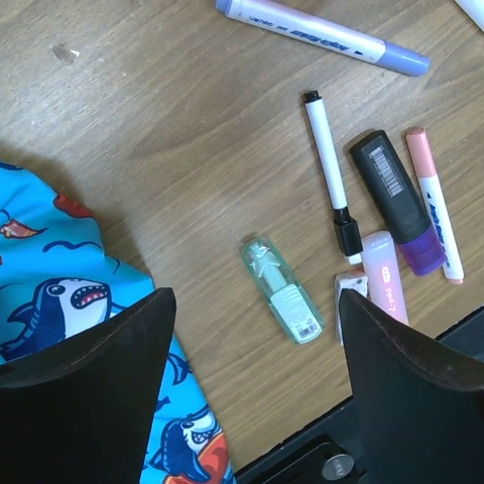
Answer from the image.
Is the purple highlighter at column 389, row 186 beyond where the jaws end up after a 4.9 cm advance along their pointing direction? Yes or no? yes
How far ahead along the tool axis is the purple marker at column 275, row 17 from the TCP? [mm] about 132 mm
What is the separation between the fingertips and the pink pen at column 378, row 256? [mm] about 139 mm
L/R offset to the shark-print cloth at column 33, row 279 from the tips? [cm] left 11.5 cm
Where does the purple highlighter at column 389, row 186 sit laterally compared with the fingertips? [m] right 0.079 m
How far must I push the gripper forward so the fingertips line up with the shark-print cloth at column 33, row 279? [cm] about 3.4 cm
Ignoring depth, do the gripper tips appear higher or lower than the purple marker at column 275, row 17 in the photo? lower
